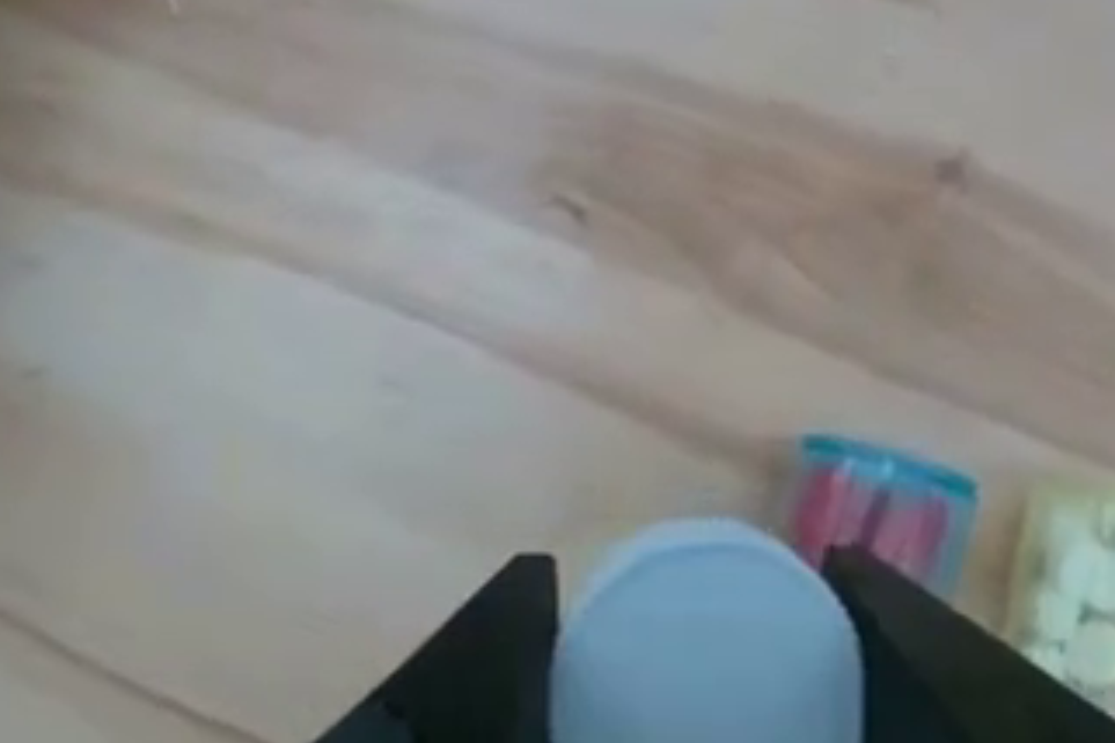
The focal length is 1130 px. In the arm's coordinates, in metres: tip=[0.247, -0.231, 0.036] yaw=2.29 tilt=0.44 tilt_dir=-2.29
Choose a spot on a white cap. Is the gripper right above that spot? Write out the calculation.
White cap: pixel (710, 650)
Going straight down, the gripper lands at: (677, 600)
Offset right in the image ≈ 0.002 m
Offset up in the image ≈ -0.003 m
Image right, in the arm's axes = (cos(yaw), sin(yaw)) = (cos(2.29), sin(2.29)) = (-0.659, 0.752)
Image up, in the arm's axes = (-sin(yaw), cos(yaw)) = (-0.752, -0.659)
Move = offset right · image right + offset up · image up = 0.002 · (-0.659, 0.752) + (-0.003) · (-0.752, -0.659) = (0.001, 0.003) m
Target = tip + move = (0.247, -0.231) + (0.001, 0.003) = (0.248, -0.228) m
Length of the move = √(0.001² + 0.003²) = 0.003 m
Lined up (within 0.02 m)? 0.003 < 0.02, so yes
